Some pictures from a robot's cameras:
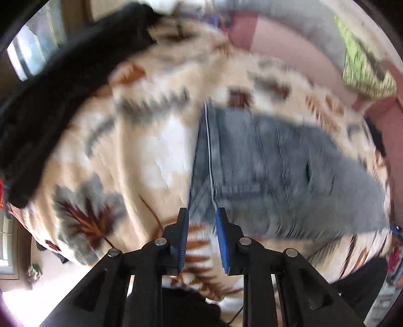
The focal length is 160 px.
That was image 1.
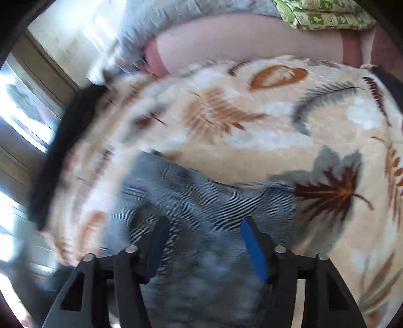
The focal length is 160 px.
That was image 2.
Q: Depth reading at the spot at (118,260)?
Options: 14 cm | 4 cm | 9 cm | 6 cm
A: 6 cm
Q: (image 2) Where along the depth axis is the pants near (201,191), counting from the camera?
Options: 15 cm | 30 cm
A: 15 cm
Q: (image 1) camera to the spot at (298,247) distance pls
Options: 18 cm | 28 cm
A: 18 cm
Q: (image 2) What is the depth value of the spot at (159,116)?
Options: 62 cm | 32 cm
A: 32 cm
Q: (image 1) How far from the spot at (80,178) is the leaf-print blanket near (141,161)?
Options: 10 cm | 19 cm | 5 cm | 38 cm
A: 10 cm
